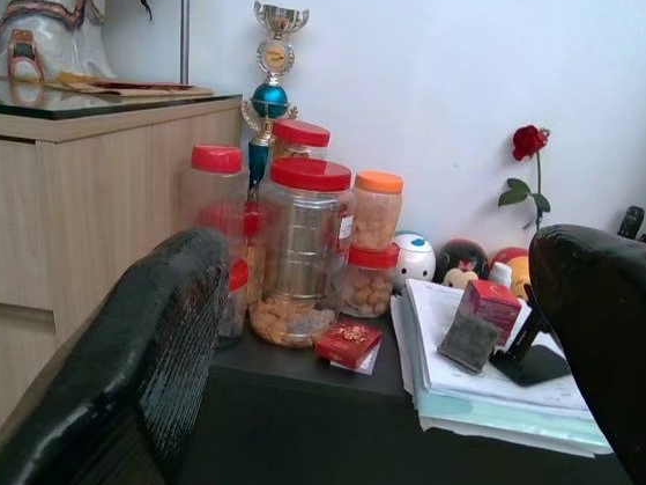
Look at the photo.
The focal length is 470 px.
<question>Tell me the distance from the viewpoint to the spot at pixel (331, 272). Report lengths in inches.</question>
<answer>26.3 in</answer>
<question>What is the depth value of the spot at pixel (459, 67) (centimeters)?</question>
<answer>83.6 cm</answer>
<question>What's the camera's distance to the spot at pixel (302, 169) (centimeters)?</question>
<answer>61.6 cm</answer>
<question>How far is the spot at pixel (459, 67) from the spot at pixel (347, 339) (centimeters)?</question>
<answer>52.7 cm</answer>
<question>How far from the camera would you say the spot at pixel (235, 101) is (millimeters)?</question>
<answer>829 mm</answer>
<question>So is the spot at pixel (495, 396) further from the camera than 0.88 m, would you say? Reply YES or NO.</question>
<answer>NO</answer>
